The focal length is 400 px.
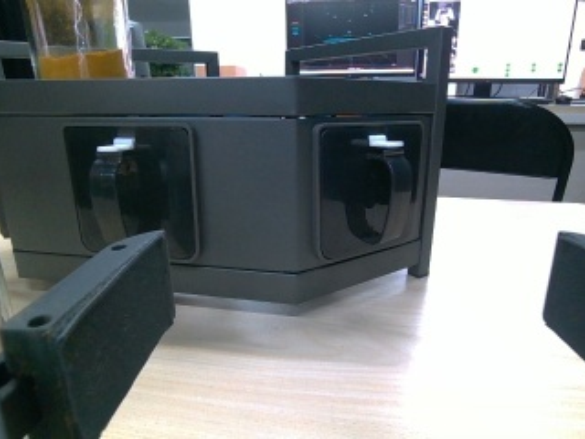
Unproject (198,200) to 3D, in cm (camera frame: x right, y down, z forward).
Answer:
(-4.9, -1.0, 21.2)

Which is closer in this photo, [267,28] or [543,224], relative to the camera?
[543,224]

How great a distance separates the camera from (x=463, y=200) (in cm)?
47.7

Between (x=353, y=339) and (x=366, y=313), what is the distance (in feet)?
0.089

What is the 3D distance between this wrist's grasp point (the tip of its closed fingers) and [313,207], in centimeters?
9.2

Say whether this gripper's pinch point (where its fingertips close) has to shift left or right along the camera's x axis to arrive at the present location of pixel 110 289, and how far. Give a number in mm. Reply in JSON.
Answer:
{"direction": "left", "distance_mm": 49}

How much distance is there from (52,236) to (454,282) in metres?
0.258

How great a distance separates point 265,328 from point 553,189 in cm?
84.9

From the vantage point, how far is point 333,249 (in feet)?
0.699

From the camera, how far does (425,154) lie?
237 mm

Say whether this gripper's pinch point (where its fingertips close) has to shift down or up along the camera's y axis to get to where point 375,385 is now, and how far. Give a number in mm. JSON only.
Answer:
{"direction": "down", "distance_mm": 63}

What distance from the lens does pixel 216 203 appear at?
0.210m

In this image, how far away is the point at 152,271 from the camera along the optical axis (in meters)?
0.087

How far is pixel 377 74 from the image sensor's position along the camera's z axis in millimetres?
1829

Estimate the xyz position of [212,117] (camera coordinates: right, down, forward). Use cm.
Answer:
(-3.9, -5.0, 19.9)

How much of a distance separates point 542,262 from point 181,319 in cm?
26.4

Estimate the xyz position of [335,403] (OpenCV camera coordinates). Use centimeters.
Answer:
(1.8, 7.4, 15.9)

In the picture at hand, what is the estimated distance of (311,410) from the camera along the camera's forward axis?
0.156 meters

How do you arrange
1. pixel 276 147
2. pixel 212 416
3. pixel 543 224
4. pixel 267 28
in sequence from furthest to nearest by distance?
1. pixel 267 28
2. pixel 543 224
3. pixel 276 147
4. pixel 212 416

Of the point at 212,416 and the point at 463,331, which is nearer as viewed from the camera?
the point at 212,416

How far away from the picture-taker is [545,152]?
2.650 feet

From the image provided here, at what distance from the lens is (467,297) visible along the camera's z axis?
24.2 cm

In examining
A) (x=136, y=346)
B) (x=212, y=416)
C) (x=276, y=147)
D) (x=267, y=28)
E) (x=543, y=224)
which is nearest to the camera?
(x=136, y=346)

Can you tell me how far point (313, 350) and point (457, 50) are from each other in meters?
1.813

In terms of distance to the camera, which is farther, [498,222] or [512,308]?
[498,222]

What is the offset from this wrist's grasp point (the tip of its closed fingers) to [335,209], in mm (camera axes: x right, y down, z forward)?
(6, -14, 97)

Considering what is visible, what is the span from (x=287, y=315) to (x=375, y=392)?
0.248ft
